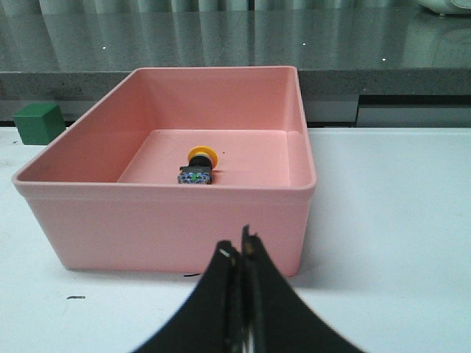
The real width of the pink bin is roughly 0.243 meters.
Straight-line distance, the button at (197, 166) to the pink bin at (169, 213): 0.147 meters.
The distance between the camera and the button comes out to 0.435 meters.
